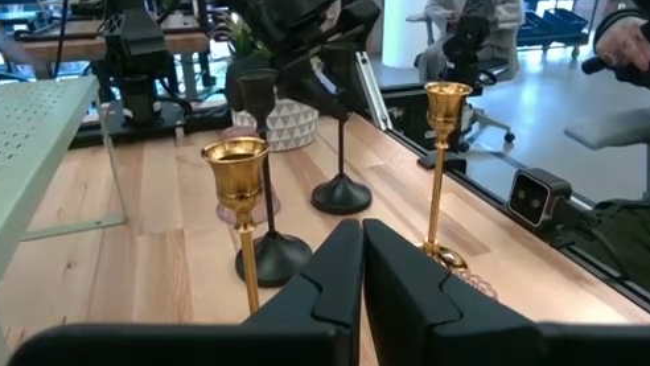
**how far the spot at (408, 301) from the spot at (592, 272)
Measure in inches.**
approximately 14.6 inches

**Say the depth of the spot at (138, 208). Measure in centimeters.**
approximately 48.7 centimeters

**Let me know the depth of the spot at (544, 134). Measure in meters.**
approximately 2.925 meters

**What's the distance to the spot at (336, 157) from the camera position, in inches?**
approximately 23.8 inches

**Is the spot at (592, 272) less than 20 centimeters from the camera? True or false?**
false

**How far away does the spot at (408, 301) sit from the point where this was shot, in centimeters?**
approximately 6.9 centimeters

